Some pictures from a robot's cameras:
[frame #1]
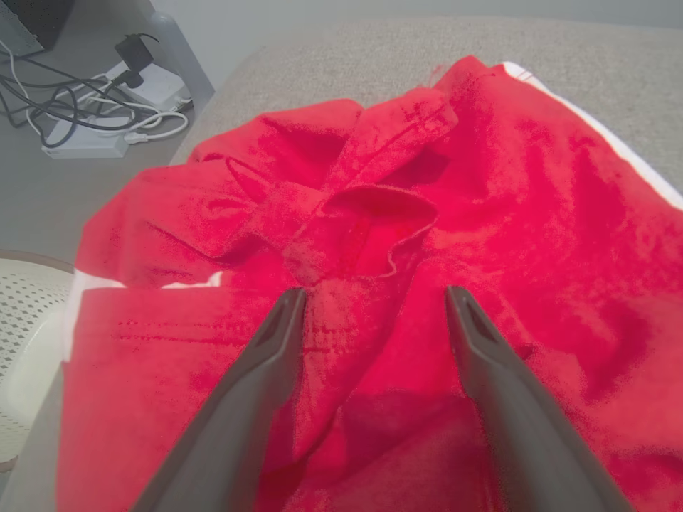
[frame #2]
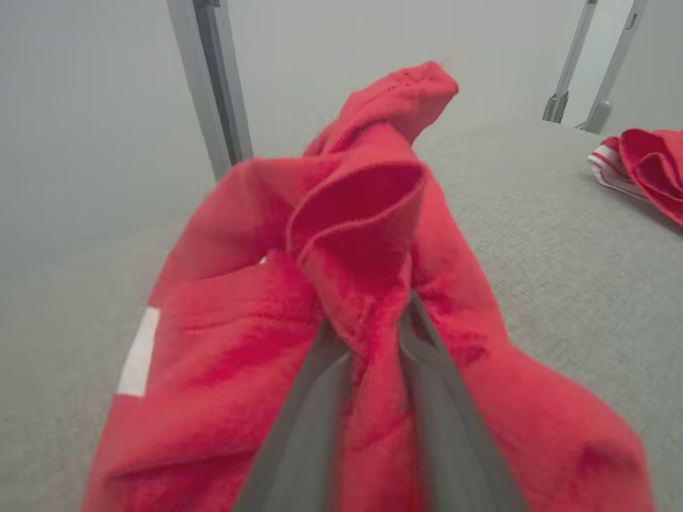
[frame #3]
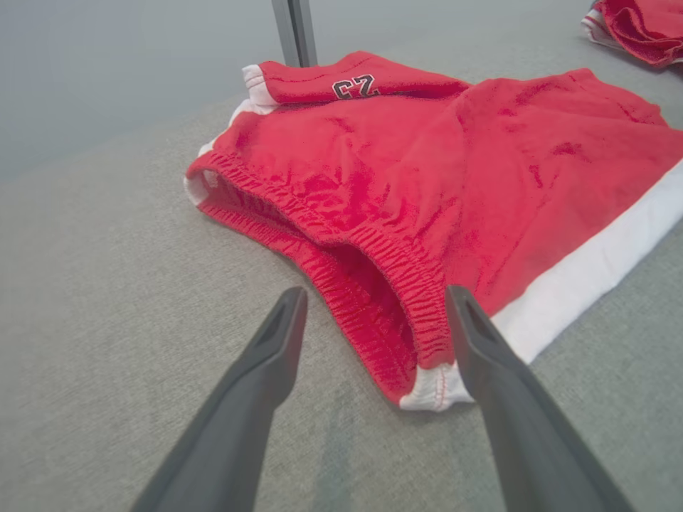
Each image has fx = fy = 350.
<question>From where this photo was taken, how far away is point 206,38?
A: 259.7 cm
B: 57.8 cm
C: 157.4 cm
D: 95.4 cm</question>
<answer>B</answer>
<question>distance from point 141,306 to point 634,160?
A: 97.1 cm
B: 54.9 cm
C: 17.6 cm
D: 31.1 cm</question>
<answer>D</answer>
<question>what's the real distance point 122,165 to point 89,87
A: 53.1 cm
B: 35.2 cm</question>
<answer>B</answer>
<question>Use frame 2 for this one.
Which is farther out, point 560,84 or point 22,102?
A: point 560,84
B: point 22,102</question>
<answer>A</answer>
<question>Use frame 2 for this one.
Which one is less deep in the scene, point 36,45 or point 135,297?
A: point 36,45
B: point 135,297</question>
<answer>B</answer>
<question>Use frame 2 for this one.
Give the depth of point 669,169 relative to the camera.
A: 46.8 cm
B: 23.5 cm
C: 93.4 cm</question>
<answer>B</answer>
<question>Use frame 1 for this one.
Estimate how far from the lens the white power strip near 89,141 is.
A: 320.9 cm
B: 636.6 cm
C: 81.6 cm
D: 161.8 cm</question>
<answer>C</answer>
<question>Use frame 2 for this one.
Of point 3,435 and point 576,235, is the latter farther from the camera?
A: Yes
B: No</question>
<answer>A</answer>
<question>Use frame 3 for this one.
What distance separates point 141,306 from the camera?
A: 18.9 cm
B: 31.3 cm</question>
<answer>A</answer>
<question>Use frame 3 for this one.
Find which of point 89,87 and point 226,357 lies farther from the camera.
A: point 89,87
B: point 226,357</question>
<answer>A</answer>
